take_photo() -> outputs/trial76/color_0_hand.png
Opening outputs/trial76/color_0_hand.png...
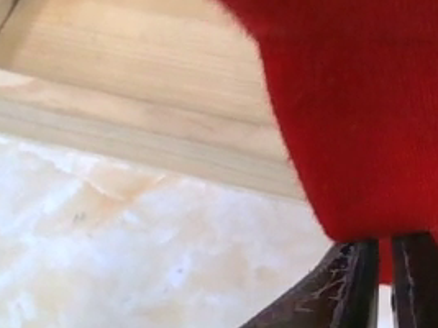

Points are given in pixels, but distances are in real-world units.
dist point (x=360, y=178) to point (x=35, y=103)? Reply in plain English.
About 12.1 in, straight-line.
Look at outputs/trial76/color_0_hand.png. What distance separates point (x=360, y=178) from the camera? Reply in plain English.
4.6 in or so.
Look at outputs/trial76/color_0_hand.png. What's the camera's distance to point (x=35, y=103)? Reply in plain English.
It's about 15.7 in away.
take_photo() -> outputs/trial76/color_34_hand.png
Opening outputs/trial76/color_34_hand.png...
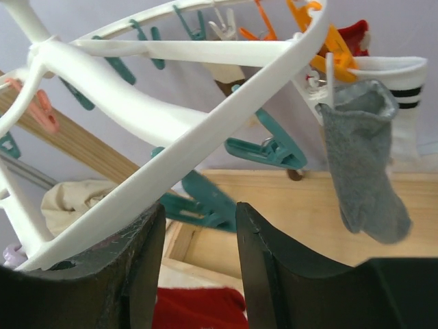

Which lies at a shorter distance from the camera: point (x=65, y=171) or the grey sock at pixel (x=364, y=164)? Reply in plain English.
Should be the grey sock at pixel (x=364, y=164).
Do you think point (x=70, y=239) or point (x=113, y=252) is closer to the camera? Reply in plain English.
The closer one is point (x=113, y=252).
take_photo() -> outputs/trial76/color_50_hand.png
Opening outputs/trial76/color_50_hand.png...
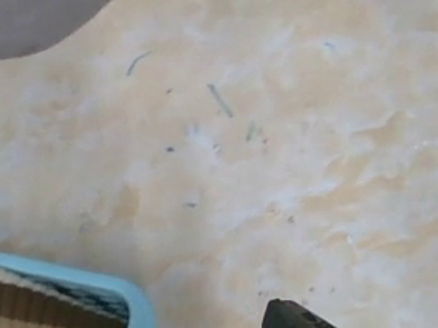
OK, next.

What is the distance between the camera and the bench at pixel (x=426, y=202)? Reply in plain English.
It's 13.8 in away.
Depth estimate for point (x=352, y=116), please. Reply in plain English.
It's 14.6 in away.
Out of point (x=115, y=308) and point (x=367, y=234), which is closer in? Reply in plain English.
That would be point (x=115, y=308).
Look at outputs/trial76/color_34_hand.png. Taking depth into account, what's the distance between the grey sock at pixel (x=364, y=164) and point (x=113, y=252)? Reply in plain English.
My estimate is 8.2 in.
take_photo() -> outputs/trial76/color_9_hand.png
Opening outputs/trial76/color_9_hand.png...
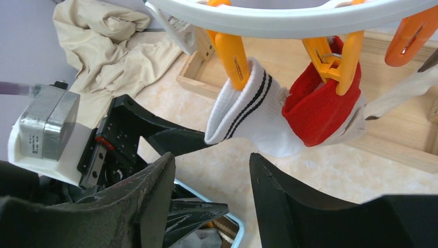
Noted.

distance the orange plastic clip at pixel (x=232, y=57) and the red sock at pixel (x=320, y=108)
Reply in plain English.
Straight line: 2.9 in.
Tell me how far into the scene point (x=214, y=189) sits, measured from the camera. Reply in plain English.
Point (x=214, y=189) sits about 20.1 in away.
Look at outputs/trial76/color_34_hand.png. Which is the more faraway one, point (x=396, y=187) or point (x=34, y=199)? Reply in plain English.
I'd go with point (x=34, y=199).
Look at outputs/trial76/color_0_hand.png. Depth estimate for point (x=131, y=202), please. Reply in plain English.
Roughly 16.5 in from the viewpoint.
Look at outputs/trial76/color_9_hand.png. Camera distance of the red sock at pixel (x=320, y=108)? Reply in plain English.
Maybe 6.3 in.
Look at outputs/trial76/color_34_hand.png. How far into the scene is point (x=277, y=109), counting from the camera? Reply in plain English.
I'd estimate 21.6 in.
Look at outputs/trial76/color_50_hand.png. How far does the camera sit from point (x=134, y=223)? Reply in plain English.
Looks like 14.2 in.
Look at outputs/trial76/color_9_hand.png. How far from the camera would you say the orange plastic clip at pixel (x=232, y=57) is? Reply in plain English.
The camera is 5.5 in from the orange plastic clip at pixel (x=232, y=57).
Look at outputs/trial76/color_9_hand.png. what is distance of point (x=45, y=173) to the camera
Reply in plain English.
It's 6.6 in away.
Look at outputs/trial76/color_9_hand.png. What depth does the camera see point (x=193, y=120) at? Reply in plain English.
Maybe 23.2 in.
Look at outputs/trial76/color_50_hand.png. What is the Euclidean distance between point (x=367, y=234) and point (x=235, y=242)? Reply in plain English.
Somewhere around 2.6 in.
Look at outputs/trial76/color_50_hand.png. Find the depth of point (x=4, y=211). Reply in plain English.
Somewhere near 14.6 in.
